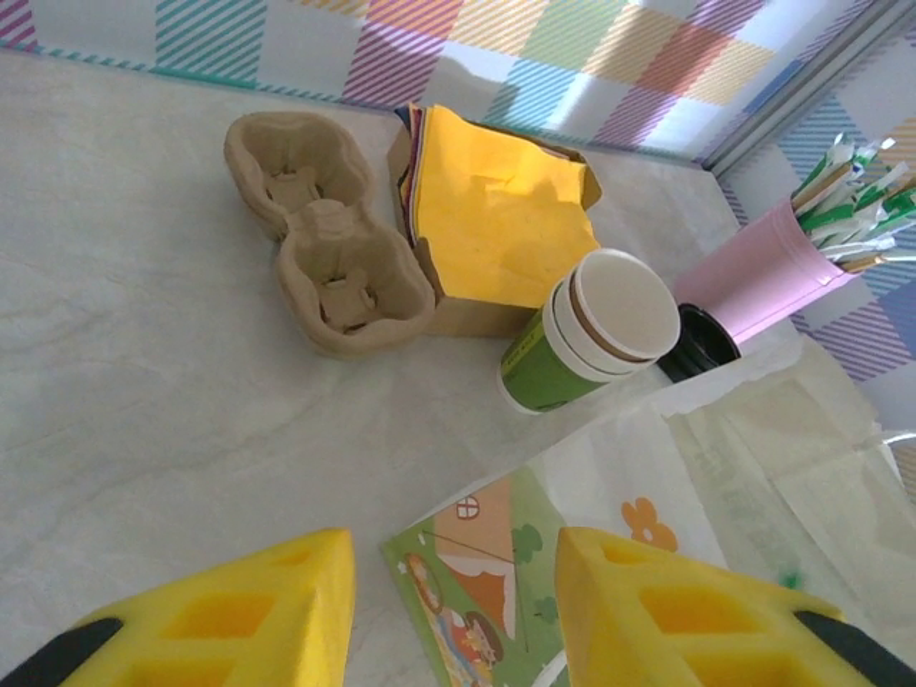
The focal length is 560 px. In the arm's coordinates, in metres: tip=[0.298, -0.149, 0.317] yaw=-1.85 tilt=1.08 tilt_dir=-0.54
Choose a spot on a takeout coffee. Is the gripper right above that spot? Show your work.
Takeout coffee: pixel (590, 337)
Spot straight below the gripper: (232, 660)
Offset right in the picture ~ 0.178 m
Offset up in the picture ~ 0.185 m
Picture right, in the arm's axes = (cos(yaw), sin(yaw)) = (cos(-1.85), sin(-1.85)) = (-0.276, -0.961)
Picture up, in the arm's axes = (-sin(yaw), cos(yaw)) = (0.961, -0.276)
Move = offset right * picture right + offset up * picture up = 0.178 * (-0.276, -0.961) + 0.185 * (0.961, -0.276) = (0.129, -0.222) m
New position = tip + move = (0.298, -0.149) + (0.129, -0.222) = (0.427, -0.371) m
Distance to move = sqrt(0.129**2 + (-0.222)**2) = 0.257 m
Lined up (within 0.02 m)? 0.257 >= 0.02, so no
